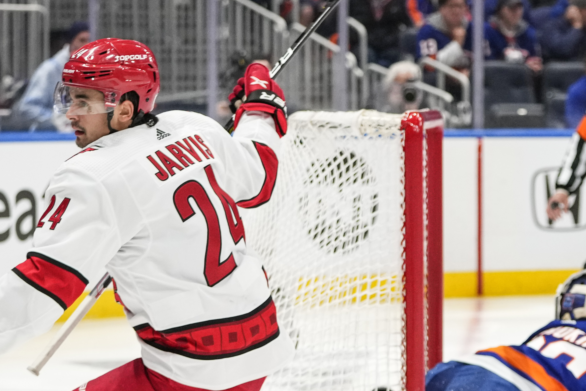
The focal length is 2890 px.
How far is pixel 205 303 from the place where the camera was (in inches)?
215

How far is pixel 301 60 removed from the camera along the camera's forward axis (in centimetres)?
1507

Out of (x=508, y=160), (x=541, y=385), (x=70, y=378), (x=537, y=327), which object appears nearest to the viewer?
(x=541, y=385)

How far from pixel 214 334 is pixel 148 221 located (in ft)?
0.98

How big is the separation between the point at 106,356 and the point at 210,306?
6519mm

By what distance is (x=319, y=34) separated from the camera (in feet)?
50.4

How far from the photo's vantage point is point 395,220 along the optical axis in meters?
7.24

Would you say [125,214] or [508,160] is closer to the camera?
[125,214]

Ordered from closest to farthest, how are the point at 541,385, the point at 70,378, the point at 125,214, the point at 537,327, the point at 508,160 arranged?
1. the point at 125,214
2. the point at 541,385
3. the point at 70,378
4. the point at 537,327
5. the point at 508,160

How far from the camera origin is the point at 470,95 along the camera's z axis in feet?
51.4

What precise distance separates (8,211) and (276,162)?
725cm

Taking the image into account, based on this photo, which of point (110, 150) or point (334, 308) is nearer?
point (110, 150)

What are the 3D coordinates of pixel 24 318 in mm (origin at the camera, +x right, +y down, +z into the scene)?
(-474, 218, 5118)

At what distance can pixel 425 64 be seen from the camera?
15551 millimetres

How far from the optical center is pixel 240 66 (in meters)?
11.4

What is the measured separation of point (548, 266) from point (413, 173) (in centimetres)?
885

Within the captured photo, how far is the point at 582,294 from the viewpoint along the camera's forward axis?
746cm

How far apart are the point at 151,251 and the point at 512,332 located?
7692 millimetres

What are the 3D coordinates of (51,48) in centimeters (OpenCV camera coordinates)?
(-116, -71, 1400)

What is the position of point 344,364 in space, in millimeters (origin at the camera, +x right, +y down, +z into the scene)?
(130, 425, 7268)

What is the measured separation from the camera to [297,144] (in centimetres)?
778

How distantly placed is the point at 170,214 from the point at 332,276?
2.13m

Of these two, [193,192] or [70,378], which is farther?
[70,378]
